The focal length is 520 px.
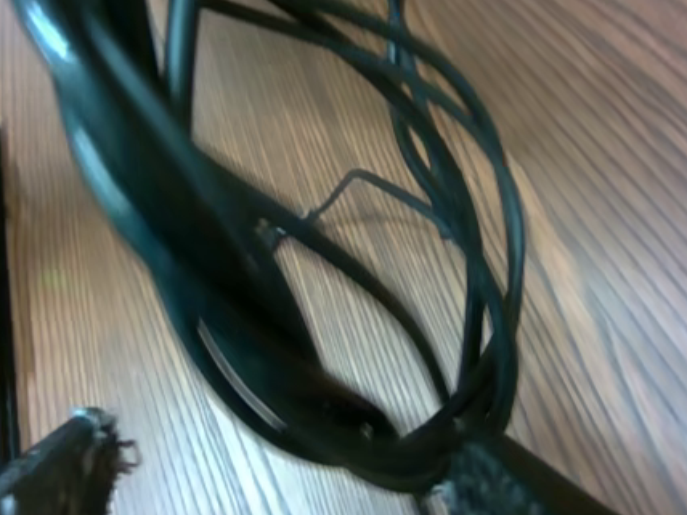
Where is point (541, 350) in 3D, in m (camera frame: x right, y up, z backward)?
(0.087, -0.041, -0.239)

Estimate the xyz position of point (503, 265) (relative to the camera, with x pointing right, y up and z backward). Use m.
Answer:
(0.075, -0.004, -0.254)

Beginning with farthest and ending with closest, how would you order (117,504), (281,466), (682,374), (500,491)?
(117,504)
(281,466)
(682,374)
(500,491)

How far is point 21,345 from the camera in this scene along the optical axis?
371 mm

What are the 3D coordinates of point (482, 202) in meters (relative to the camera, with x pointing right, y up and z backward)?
(0.068, 0.027, -0.266)

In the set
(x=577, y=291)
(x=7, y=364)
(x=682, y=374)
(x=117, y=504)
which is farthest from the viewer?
(x=7, y=364)

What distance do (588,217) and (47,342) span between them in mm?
355

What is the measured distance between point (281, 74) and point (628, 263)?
0.745 ft

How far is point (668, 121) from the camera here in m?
0.243

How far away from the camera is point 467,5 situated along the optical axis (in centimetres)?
29.6

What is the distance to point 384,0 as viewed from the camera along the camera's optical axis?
1.049ft

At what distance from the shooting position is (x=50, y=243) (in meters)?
0.387

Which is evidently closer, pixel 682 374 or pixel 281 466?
pixel 682 374

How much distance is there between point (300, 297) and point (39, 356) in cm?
21.5

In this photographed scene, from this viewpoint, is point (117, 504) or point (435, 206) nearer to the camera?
point (435, 206)

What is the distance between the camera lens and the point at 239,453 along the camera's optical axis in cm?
28.2

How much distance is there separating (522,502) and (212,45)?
0.370 meters

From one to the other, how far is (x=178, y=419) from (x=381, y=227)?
0.163 metres

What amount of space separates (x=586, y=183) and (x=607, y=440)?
0.112 meters

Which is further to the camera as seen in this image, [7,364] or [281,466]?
[7,364]

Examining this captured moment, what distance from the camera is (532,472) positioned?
0.245 feet

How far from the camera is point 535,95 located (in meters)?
0.269

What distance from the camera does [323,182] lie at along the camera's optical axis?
30.4 centimetres
